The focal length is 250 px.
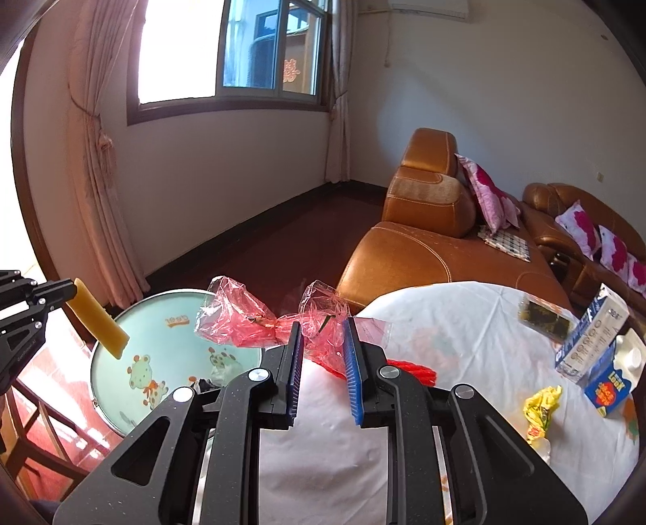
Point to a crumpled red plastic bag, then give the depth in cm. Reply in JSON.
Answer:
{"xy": [258, 319], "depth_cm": 14.7}

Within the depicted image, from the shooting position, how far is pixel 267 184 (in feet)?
5.711

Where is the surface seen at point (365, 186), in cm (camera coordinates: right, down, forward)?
(50.4, -86.0, 260.4)

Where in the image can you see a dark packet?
(545,319)

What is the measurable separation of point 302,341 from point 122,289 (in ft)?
3.612

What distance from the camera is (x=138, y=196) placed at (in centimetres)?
90.0

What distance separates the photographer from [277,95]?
1523 mm

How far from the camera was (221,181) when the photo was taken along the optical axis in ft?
4.431

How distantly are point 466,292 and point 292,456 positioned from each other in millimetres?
314

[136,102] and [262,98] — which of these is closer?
[136,102]

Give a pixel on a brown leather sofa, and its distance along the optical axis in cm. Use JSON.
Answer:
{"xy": [423, 250], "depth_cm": 87.9}

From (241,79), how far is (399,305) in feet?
5.436

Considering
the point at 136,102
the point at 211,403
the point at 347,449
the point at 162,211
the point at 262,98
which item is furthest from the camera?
the point at 262,98

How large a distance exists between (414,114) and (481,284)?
7.786ft

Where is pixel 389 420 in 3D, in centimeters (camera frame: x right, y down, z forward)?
(2.2, 5.0, 6.7)

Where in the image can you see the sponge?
(99, 319)

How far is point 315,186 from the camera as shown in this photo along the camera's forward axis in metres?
2.378

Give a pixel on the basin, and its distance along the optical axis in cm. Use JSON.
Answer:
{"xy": [170, 343], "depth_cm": 33.0}

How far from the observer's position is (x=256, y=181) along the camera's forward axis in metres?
1.632

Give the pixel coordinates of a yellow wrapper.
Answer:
(541, 408)

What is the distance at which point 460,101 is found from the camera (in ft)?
5.675

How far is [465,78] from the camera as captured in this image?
157.5 centimetres

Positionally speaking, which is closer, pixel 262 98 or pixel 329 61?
pixel 262 98
